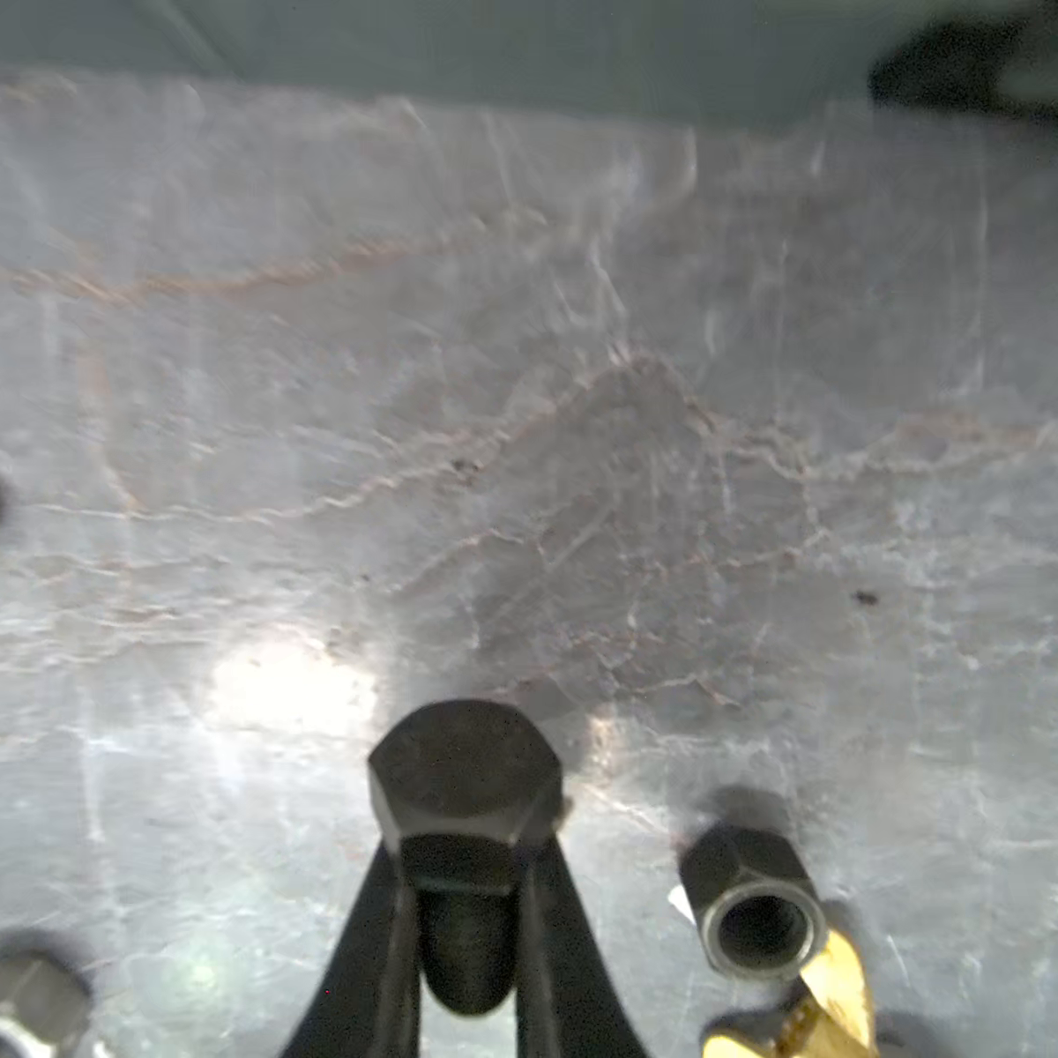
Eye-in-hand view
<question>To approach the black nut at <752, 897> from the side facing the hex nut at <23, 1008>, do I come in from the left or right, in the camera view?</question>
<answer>Left</answer>
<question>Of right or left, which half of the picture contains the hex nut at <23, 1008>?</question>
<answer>Left</answer>
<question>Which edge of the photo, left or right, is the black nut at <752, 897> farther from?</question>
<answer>Left</answer>
